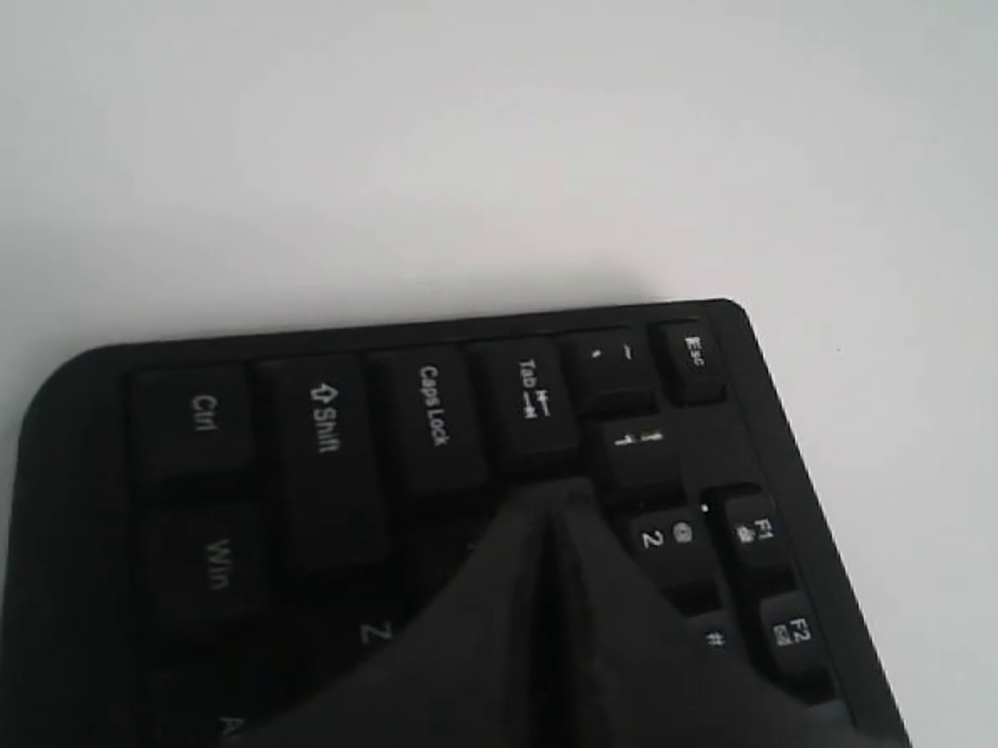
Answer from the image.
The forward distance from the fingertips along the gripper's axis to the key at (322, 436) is 1.0 inches.
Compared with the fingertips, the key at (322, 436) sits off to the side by 1.5 inches left.
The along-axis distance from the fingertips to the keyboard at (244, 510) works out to 0.6 inches.
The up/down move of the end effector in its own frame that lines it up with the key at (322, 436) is 0.6 inches up.
